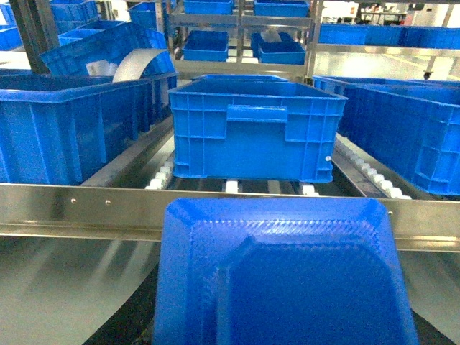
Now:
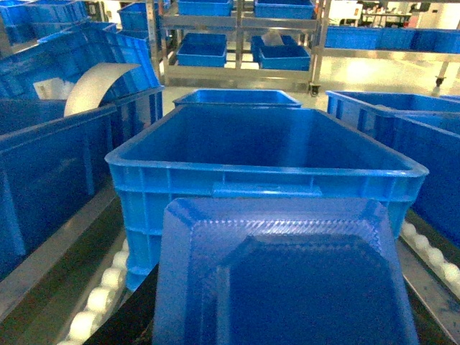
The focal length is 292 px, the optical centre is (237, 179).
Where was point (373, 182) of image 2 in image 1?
[317, 104]
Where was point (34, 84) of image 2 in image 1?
[86, 65]
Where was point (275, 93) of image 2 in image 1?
[270, 78]
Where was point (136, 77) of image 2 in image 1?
[159, 62]
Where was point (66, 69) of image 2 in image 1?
[111, 53]
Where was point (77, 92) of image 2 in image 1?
[123, 67]
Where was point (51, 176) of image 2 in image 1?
[117, 119]
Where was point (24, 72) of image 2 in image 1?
[79, 55]
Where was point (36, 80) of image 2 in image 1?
[88, 62]
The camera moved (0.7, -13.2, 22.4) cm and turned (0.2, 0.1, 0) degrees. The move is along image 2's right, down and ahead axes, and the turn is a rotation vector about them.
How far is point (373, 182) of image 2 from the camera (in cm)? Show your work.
In image 1: (317, 104)
Lens distortion: small
Without the rotation = (317, 104) rotated by (-0.2, -0.1, 0) degrees = (316, 105)
Shift in y = 105 − 182 = -77 px
Pixels from centre = 105 − 179 = -74 px
Depth = (focal length × move down − pixels from centre × move ahead) ÷ shift = (292 × (-13.2) − (-74) × 22.4) ÷ (-77) = (-3854.4 − (-1657.6)) ÷ (-77) = -2196.8 ÷ (-77) = 28.5 cm
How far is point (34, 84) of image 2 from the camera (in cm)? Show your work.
In image 1: (86, 65)
Lens distortion: small
Without the rotation = (86, 65) rotated by (-0.2, -0.1, 0) degrees = (86, 66)
Shift in x = 86 − 34 = 52 px
Pixels from centre = 86 − 237 = -151 px
Depth = (focal length × move right − pixels from centre × move ahead) ÷ shift = (292 × 0.7 − (-151) × 22.4) ÷ 52 = (204.4 − (-3382.4)) ÷ 52 = 3586.8 ÷ 52 = 69.0 cm
